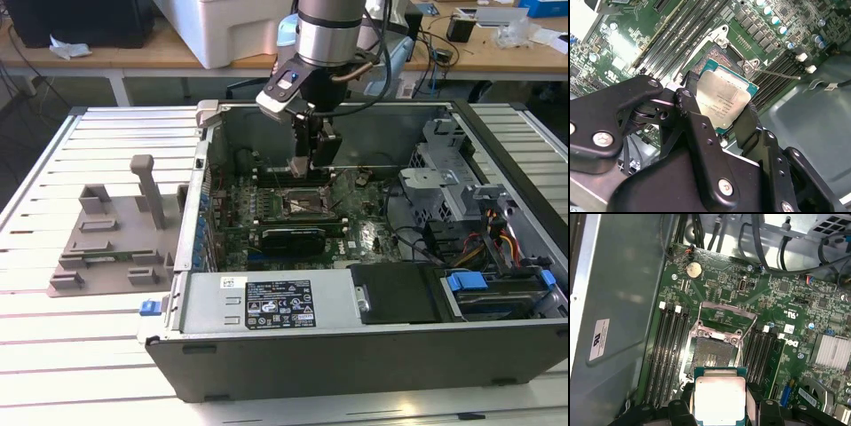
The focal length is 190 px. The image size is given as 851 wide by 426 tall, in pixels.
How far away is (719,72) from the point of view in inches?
5.45

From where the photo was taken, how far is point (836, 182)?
14.0 cm

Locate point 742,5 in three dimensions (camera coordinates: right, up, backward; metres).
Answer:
(0.036, 0.111, -0.204)

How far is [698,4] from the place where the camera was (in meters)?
0.200

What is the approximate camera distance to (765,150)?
10.4cm

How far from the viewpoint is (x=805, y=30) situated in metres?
0.220

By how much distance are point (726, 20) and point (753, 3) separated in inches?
1.32

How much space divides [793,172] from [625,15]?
221 mm

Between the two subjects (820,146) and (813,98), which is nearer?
(820,146)

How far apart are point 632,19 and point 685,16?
6.0 centimetres

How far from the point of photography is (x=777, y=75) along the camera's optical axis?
241 mm

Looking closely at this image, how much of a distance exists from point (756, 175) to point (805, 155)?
0.380 ft

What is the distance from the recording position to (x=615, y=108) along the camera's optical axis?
2.96 inches

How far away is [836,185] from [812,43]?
0.540 ft

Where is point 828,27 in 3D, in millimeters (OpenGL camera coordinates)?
(140, 93, -220)

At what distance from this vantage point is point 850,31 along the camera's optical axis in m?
0.223

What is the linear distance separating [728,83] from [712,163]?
82 millimetres

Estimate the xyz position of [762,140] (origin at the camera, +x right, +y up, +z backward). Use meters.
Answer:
(0.032, -0.021, -0.117)

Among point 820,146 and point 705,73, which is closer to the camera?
point 705,73

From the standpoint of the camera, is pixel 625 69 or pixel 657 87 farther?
pixel 625 69

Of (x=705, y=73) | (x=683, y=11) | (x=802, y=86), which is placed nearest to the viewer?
(x=705, y=73)

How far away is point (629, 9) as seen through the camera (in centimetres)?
20.0

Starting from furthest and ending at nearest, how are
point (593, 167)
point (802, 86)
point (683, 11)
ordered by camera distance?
point (802, 86) > point (683, 11) > point (593, 167)
